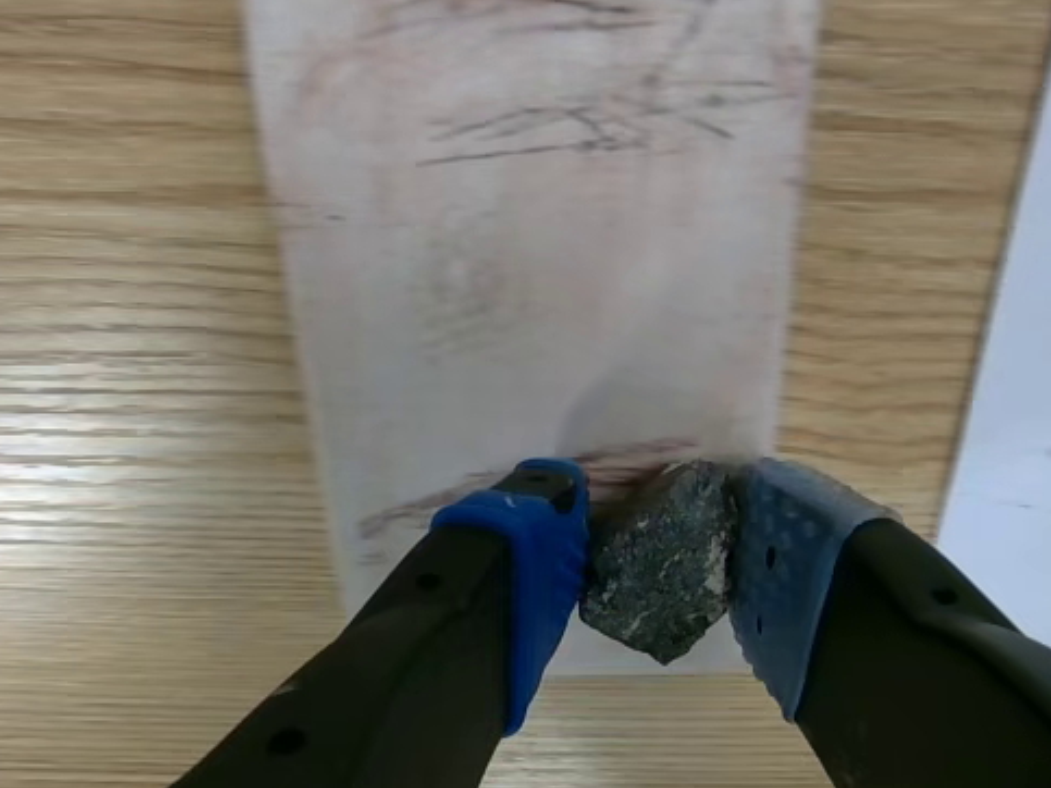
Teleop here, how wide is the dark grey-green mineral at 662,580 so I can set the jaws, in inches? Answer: 0.8
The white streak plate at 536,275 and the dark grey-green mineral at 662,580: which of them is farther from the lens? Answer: dark grey-green mineral
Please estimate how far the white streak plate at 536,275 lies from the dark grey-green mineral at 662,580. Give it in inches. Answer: 2.0
